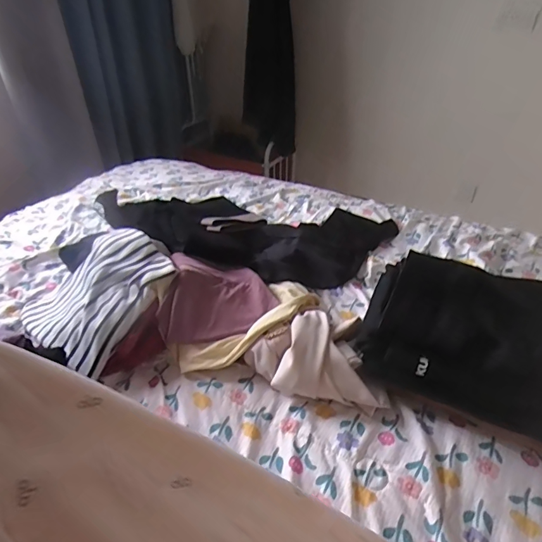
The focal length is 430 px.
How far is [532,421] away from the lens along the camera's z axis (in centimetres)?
57.2

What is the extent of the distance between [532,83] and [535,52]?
0.392 ft

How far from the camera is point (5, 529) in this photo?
36.4cm

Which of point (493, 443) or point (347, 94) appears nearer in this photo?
point (493, 443)

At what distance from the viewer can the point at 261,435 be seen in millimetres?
647

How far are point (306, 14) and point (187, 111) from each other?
87.2 centimetres

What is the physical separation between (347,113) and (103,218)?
151.2cm

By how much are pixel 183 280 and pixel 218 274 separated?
0.280ft

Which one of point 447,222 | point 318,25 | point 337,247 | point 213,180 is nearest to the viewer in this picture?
point 337,247

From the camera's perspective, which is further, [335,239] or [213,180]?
[213,180]

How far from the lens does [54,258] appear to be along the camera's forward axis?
1002mm

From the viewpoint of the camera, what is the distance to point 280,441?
0.64 meters

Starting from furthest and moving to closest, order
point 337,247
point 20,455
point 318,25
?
point 318,25, point 337,247, point 20,455

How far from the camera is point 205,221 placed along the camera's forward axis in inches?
40.90

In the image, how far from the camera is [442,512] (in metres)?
0.54

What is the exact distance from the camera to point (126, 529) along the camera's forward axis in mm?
420

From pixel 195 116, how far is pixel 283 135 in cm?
69.9

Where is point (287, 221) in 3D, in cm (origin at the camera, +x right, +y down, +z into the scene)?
(4.5, -13.6, 117.7)

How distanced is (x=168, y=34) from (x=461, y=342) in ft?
7.22

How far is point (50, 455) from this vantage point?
1.295 feet

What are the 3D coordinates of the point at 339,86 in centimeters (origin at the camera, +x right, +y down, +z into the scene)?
(34.8, -93.4, 215.2)

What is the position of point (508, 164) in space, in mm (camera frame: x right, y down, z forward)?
(1120, -503, 2003)

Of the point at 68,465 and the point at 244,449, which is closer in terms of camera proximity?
the point at 68,465
